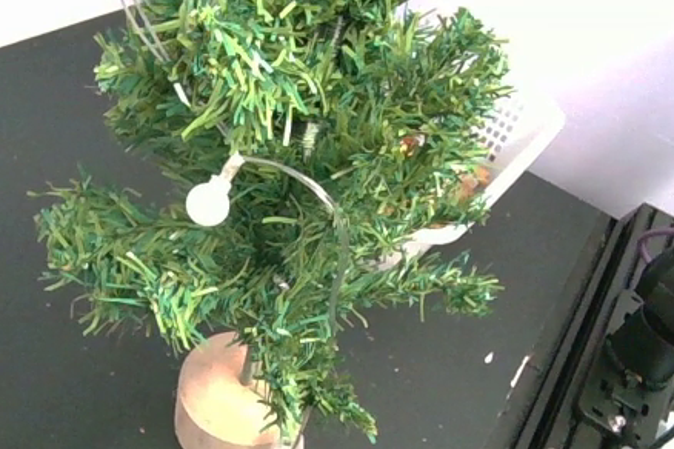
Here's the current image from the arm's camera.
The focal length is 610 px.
In the real world, how wide is the white bulb at x=206, y=200, in mm? Roughly is fine. Just the number.
15

how far away is the white bulb at x=206, y=200 from the camera in this shot
(Unit: mm) Roughly is fine. Just the number.
216

